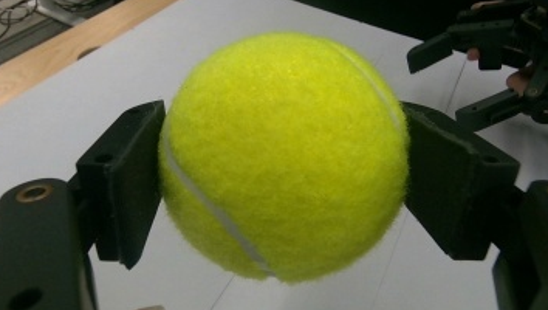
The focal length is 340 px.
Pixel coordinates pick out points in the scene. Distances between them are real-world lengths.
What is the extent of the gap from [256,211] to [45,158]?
28.7cm

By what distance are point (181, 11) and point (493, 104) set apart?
0.408 meters

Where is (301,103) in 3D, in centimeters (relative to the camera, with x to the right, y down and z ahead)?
(0.6, -1.2, 8.1)

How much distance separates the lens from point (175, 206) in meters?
0.093

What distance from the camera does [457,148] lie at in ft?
0.274

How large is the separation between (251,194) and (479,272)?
0.820 ft

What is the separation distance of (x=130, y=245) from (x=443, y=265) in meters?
0.249

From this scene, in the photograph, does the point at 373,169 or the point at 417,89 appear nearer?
the point at 373,169

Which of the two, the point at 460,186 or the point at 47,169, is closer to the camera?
the point at 460,186

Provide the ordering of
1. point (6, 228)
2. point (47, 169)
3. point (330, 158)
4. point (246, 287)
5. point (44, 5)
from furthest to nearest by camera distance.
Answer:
point (44, 5) → point (47, 169) → point (246, 287) → point (330, 158) → point (6, 228)

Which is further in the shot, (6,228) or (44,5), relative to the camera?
(44,5)

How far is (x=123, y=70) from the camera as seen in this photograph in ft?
1.246

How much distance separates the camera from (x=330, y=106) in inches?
3.25

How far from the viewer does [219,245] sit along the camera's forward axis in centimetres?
9.0

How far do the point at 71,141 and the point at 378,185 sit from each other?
12.07 inches

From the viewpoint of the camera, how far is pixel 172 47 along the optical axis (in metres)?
0.420

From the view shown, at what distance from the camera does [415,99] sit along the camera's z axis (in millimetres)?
386

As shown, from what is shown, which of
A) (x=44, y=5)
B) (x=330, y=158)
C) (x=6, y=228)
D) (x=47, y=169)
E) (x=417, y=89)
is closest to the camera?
(x=6, y=228)

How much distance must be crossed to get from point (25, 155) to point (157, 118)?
26.7 cm

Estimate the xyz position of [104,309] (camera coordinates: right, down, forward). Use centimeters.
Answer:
(-11.2, 10.2, 21.5)

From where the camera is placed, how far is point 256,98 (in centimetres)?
8.1

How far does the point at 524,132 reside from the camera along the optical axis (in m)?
0.366

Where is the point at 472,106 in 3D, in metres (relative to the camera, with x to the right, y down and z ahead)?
(0.149, -0.037, 0.259)
